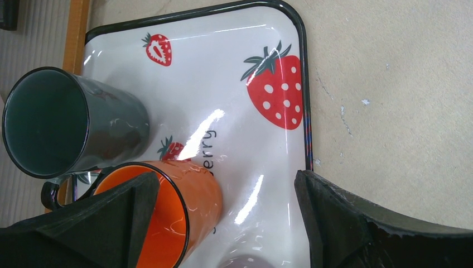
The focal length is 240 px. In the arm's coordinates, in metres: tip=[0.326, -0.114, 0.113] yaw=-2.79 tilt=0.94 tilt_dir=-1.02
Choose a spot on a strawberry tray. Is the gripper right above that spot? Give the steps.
Strawberry tray: at (209, 62)
Going straight down, the gripper lands at: (256, 168)
Offset right in the picture: about -0.049 m
Offset up in the picture: about 0.111 m
Picture right, in the arm's axes = (cos(yaw), sin(yaw)) = (cos(-2.79), sin(-2.79)) = (-0.939, -0.344)
Picture up, in the arm's axes = (-sin(yaw), cos(yaw)) = (0.344, -0.939)
Move = offset right * picture right + offset up * picture up = -0.049 * (-0.939, -0.344) + 0.111 * (0.344, -0.939) = (0.084, -0.087) m
New position = tip + move = (0.326, -0.114) + (0.084, -0.087) = (0.410, -0.201) m
Distance to move = sqrt(0.084^2 + (-0.087)^2) = 0.121 m
Lined up (within 0.02 m)? 0.121 >= 0.02, so no
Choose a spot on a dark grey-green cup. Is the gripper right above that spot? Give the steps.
Dark grey-green cup: at (76, 121)
Going straight down, the gripper lands at: (256, 168)
Offset right in the picture: about -0.191 m
Offset up in the picture: about 0.049 m
Picture right, in the arm's axes = (cos(yaw), sin(yaw)) = (cos(-2.79), sin(-2.79)) = (-0.939, -0.344)
Picture up, in the arm's axes = (-sin(yaw), cos(yaw)) = (0.344, -0.939)
Move = offset right * picture right + offset up * picture up = -0.191 * (-0.939, -0.344) + 0.049 * (0.344, -0.939) = (0.196, 0.020) m
New position = tip + move = (0.326, -0.114) + (0.196, 0.020) = (0.522, -0.094) m
Distance to move = sqrt(0.196^2 + 0.020^2) = 0.197 m
Lined up (within 0.02 m)? 0.197 >= 0.02, so no
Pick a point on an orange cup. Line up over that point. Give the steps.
Orange cup: at (188, 207)
Going straight down, the gripper lands at: (256, 168)
Offset right in the picture: about -0.032 m
Offset up in the picture: about -0.022 m
Picture right, in the arm's axes = (cos(yaw), sin(yaw)) = (cos(-2.79), sin(-2.79)) = (-0.939, -0.344)
Picture up, in the arm's axes = (-sin(yaw), cos(yaw)) = (0.344, -0.939)
Move = offset right * picture right + offset up * picture up = -0.032 * (-0.939, -0.344) + (-0.022) * (0.344, -0.939) = (0.022, 0.032) m
New position = tip + move = (0.326, -0.114) + (0.022, 0.032) = (0.348, -0.082) m
Distance to move = sqrt(0.022^2 + 0.032^2) = 0.039 m
Lined up already (within 0.02 m)? 0.039 >= 0.02, so no
